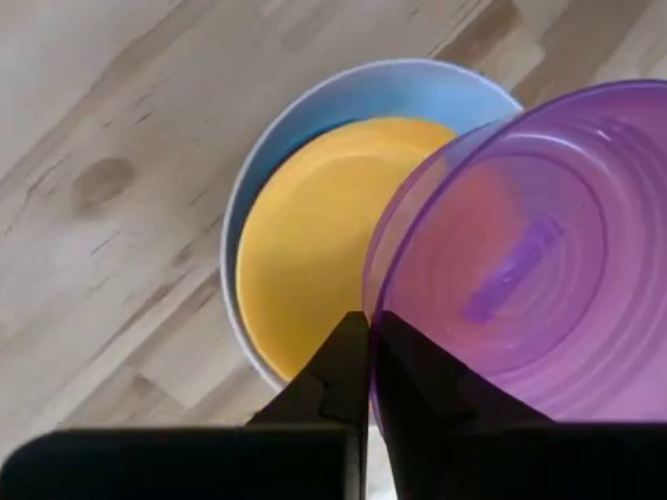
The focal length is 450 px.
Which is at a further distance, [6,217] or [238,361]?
[238,361]

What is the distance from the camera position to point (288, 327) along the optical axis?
0.598 feet

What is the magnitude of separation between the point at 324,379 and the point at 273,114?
7.22 inches

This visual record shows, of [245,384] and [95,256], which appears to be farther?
[245,384]

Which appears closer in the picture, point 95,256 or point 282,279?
point 282,279

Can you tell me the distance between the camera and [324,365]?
75 mm

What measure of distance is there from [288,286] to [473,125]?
0.11 m

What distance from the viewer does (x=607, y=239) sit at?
0.501 feet

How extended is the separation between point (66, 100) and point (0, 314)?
0.10m

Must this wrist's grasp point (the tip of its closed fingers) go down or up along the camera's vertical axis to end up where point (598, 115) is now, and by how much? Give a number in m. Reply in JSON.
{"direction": "up", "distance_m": 0.057}

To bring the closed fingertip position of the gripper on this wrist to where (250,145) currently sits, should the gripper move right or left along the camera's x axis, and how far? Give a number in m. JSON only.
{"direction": "left", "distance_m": 0.051}

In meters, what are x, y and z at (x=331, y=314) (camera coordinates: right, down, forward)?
(-0.001, 0.027, 0.187)

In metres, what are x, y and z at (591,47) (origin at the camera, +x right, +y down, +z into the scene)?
(0.158, -0.124, 0.276)

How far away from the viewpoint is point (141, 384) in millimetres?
230

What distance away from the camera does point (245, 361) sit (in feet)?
0.80

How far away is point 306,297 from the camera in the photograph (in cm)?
18.3

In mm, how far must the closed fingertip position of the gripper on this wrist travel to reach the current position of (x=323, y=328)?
81

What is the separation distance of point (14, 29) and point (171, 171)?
0.09m

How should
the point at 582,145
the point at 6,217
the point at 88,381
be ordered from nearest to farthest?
the point at 582,145 < the point at 6,217 < the point at 88,381

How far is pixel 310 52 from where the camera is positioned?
0.23m

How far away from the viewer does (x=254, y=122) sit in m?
0.23

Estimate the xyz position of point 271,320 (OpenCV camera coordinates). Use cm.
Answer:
(-2.5, 2.8, 17.9)

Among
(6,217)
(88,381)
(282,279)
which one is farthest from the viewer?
(88,381)

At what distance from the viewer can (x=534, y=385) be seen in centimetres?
15.6

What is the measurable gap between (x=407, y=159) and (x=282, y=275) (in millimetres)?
70

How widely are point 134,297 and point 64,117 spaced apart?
0.09 m

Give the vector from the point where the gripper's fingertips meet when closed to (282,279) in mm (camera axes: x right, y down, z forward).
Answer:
(-29, -7, 68)
